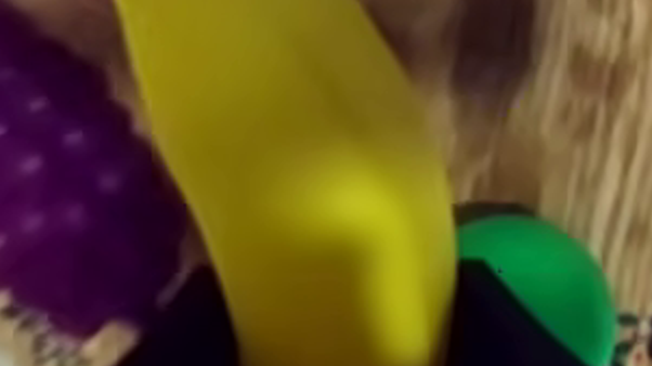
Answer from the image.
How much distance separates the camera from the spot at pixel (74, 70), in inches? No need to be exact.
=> 10in
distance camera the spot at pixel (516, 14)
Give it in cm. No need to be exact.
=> 26cm
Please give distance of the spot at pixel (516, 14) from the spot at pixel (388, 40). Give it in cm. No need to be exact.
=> 4cm
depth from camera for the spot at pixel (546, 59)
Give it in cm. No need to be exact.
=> 26cm
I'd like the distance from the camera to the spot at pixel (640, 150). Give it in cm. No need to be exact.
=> 26cm
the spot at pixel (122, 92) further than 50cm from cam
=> nope
